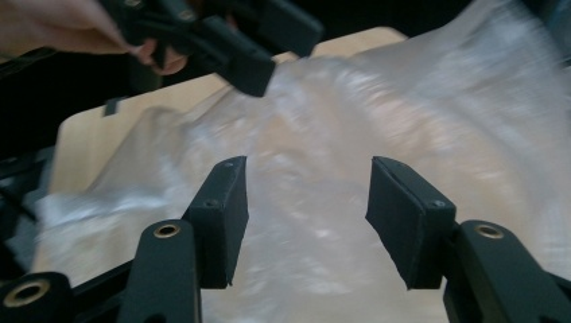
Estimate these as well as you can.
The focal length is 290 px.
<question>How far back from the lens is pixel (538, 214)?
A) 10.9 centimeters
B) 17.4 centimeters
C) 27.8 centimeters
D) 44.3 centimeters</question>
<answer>C)</answer>
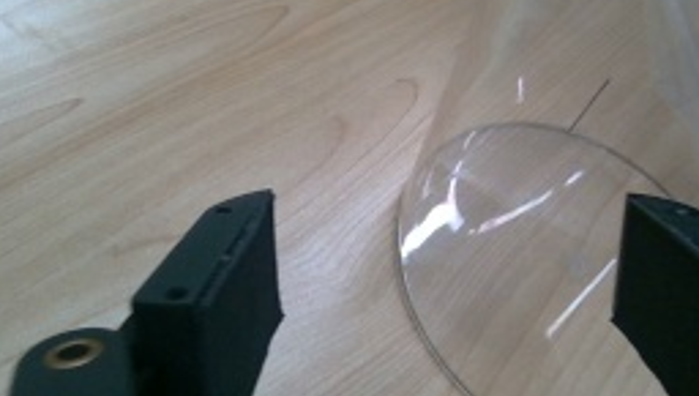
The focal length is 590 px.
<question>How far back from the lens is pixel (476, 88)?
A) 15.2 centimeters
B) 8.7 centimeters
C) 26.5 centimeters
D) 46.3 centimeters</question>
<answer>C)</answer>
